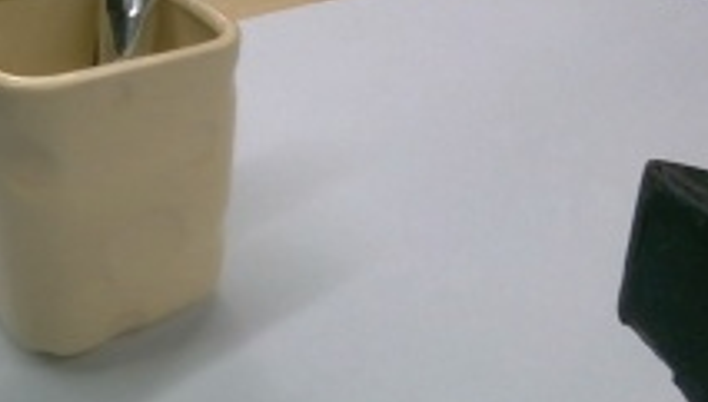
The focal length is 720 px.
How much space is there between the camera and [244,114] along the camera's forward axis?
0.384m

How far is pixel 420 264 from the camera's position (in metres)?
0.311

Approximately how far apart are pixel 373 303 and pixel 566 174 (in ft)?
0.483

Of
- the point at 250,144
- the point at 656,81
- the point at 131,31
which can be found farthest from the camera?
the point at 656,81

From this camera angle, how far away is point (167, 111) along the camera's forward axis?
0.660 feet

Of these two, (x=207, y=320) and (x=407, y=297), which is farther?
(x=407, y=297)

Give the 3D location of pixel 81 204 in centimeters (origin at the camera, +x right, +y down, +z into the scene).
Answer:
(-7.8, 0.1, 19.7)

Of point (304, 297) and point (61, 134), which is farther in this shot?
point (304, 297)

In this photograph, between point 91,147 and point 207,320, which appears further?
point 207,320

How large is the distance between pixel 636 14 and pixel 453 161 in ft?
0.937

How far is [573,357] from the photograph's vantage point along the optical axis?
0.285 metres

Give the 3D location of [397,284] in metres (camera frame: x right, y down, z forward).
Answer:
(0.016, 0.033, 0.299)

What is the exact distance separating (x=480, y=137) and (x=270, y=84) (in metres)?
0.119

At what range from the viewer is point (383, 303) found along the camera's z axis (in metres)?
0.288

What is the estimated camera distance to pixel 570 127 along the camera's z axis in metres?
0.425

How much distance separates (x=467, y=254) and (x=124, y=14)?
0.176 metres

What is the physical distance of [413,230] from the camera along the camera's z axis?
1.076 ft

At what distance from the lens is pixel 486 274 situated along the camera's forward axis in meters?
0.313

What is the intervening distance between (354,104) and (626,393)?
0.204 metres

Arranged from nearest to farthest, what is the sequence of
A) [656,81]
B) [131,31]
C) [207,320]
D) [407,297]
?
[131,31] → [207,320] → [407,297] → [656,81]

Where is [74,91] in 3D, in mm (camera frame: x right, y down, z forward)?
(-72, -28, 176)

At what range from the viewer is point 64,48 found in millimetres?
245

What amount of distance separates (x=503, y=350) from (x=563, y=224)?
0.091 metres
